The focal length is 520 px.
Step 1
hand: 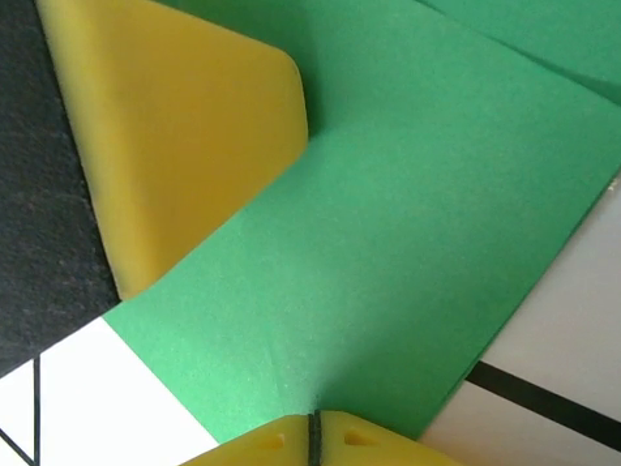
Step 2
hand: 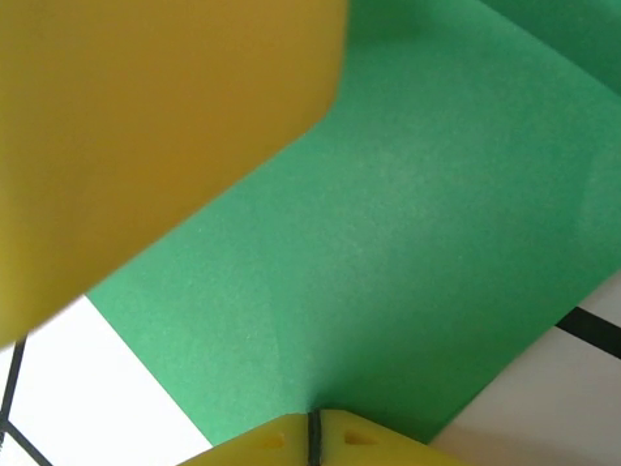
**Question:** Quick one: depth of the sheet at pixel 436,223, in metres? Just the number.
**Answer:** 0.080

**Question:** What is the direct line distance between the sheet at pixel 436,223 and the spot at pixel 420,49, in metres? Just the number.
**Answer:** 0.026

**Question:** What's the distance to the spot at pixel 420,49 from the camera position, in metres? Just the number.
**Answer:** 0.079

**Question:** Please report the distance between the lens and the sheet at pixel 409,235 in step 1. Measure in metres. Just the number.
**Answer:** 0.079

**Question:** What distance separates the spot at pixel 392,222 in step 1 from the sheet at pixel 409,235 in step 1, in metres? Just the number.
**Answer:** 0.004

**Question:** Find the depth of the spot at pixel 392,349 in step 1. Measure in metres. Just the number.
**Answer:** 0.083

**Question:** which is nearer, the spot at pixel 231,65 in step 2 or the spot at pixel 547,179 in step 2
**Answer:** spot at pixel 231,65 in step 2

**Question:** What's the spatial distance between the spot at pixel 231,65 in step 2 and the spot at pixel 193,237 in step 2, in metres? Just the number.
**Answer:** 0.070

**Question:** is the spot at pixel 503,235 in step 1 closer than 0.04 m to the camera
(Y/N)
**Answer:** N.

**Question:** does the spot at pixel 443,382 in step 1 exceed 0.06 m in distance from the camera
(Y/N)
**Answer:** Y.

